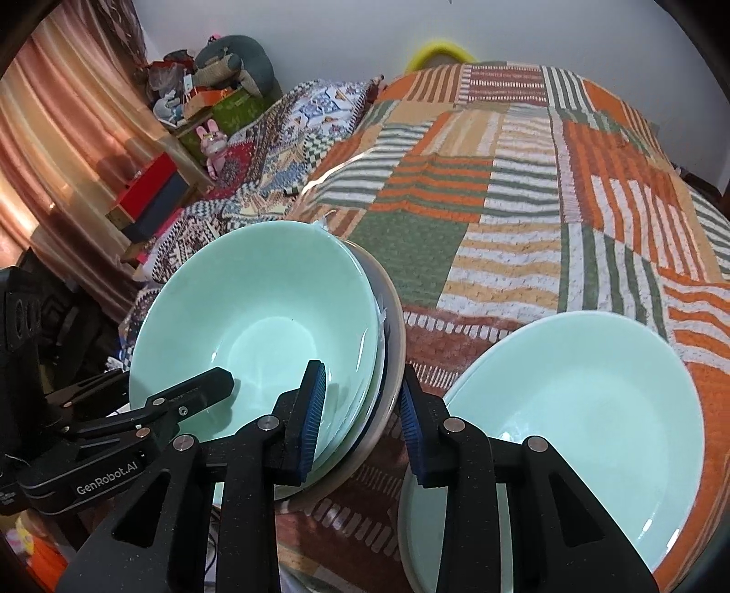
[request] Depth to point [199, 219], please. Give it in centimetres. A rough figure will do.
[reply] Roughly 63 cm.
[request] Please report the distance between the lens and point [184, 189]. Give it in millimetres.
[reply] About 817 mm from the camera.
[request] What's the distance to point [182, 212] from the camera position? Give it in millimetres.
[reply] Maybe 677 mm.
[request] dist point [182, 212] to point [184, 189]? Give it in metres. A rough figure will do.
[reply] About 0.23 m, straight-line.
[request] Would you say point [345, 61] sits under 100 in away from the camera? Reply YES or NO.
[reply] YES
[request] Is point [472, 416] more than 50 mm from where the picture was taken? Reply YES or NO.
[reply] YES
